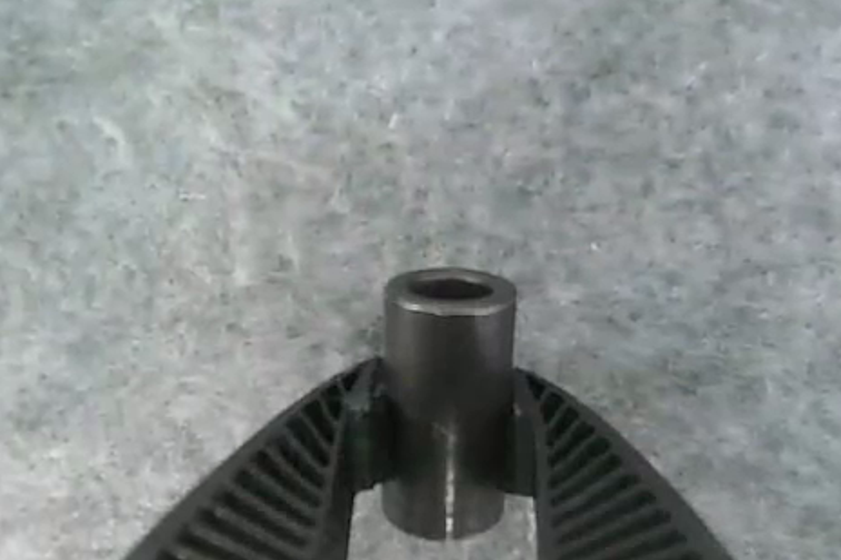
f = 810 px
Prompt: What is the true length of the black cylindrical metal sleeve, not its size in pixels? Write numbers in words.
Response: Four centimetres

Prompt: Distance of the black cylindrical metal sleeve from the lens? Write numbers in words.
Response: Twelve centimetres

